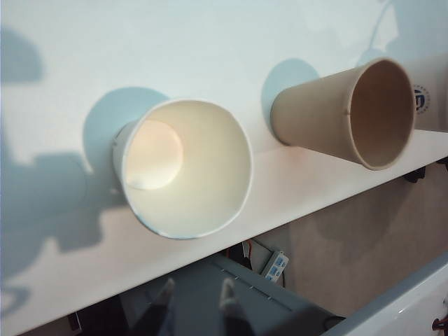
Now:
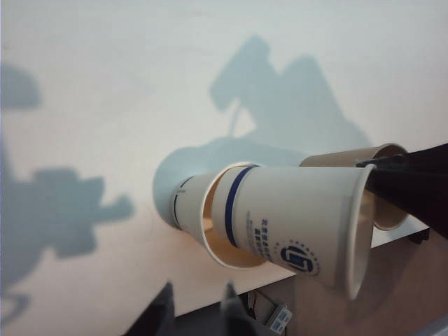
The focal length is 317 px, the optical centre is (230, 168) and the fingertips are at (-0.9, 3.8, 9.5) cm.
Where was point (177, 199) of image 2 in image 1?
[113, 154]
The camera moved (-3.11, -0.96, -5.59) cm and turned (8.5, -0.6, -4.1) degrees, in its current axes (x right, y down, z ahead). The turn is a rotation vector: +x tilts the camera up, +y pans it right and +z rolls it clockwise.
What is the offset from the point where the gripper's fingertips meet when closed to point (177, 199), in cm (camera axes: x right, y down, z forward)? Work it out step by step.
In image 1: (113, 154)
Lens distortion: small
With the camera's turn undone = (113, 154) rotated by (-8.5, 0.6, 4.1) degrees = (116, 193)
Disparity in x = 116 - 177 = -61 px
Pixels from centre = 116 - 230 = -114 px
Depth = (focal length * move right - pixels from centre * move ahead) / disparity = (317 * (-3.11) - (-114) * (-5.59)) / (-61) = (-985.87 - 637.26) / (-61) = -1623.13 / (-61) = 26.6 cm
Right of the camera = (x - centre x) * depth / focal length = (177 - 230) * 26.6 / 317 = -4.4 cm
Down from the camera = (y - centre y) * depth / focal length = (199 - 168) * 26.6 / 317 = 2.6 cm
Offset = (right, down, depth) - fingertips = (-4.4, 2.6, 26.6) - (-0.9, 3.8, 9.5) = (-3.5, -1.2, 17.1) cm
Between the fingers? no
